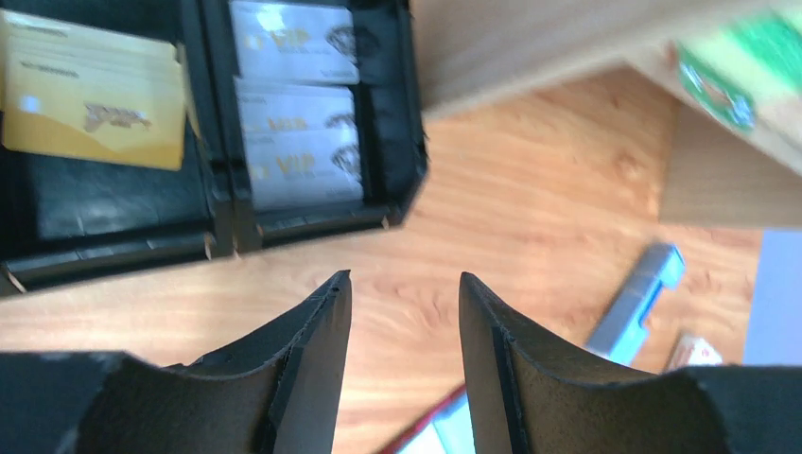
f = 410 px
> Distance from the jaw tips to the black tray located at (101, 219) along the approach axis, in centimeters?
8.1 centimeters
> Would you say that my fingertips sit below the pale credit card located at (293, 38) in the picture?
yes
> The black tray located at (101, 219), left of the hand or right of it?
left
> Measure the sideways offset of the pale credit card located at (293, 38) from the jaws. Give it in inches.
3.2 inches left
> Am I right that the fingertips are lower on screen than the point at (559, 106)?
yes
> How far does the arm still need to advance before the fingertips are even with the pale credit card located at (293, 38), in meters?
0.211 meters
